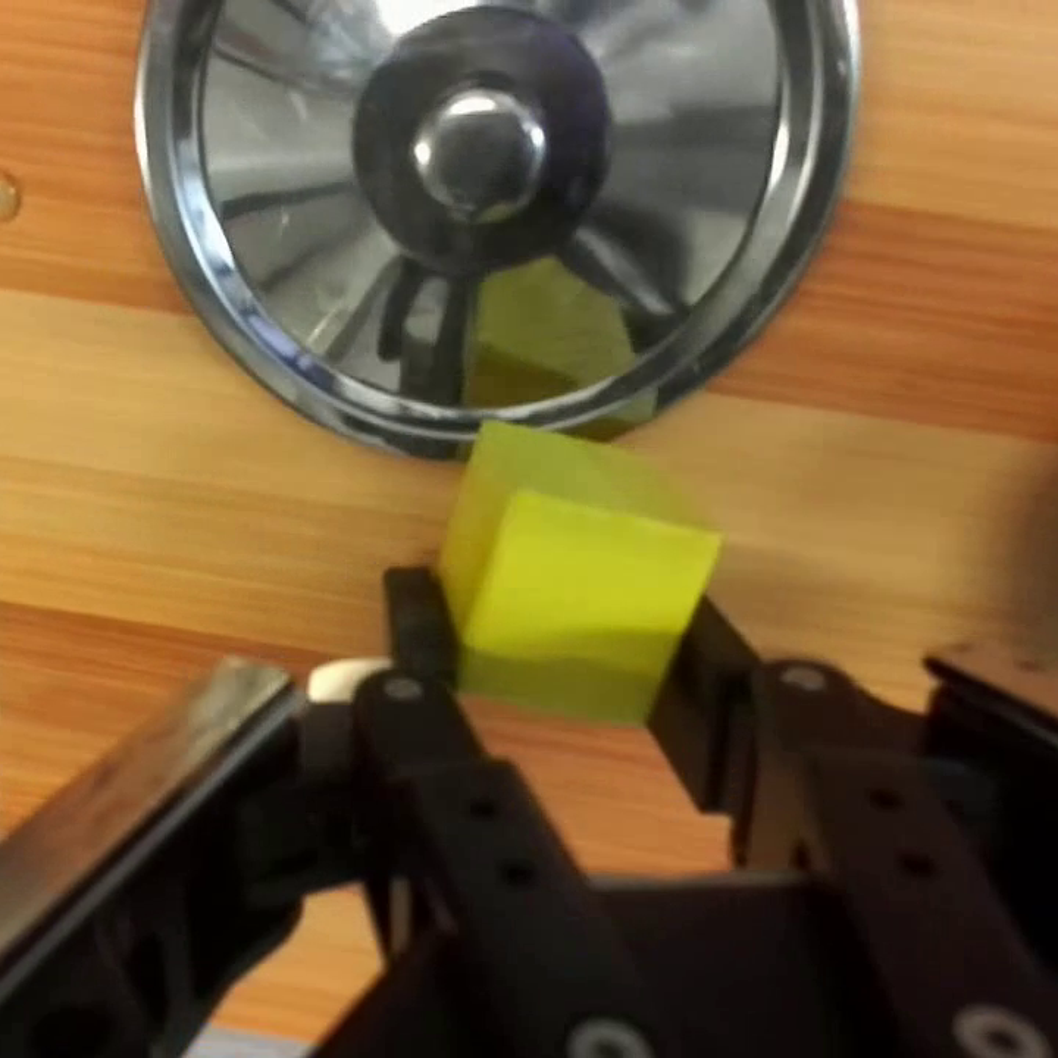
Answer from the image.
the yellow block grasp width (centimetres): 3.9
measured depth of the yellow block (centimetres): 14.6
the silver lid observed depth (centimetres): 16.9
